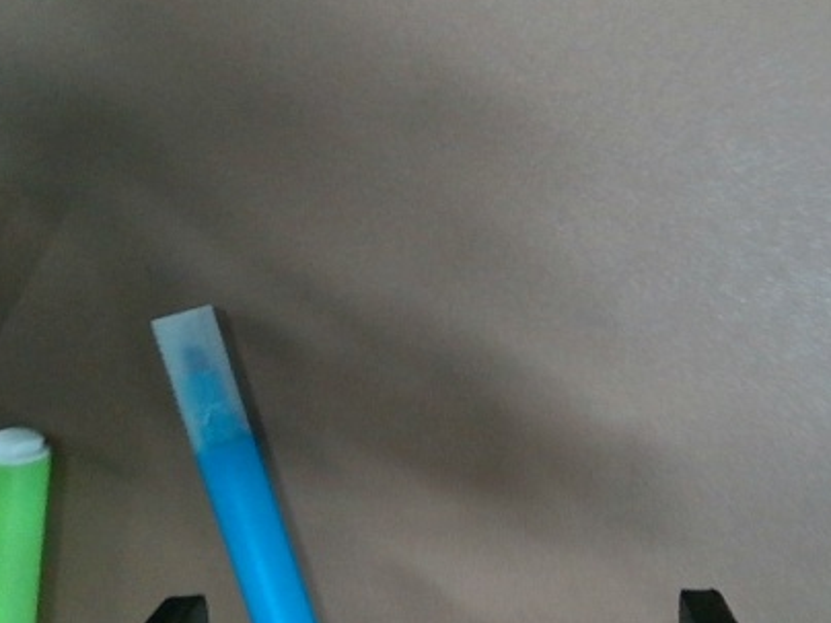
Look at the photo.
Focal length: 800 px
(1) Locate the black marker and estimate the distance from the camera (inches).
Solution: This image doesn't seem to have a black marker in it.
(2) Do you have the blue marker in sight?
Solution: yes
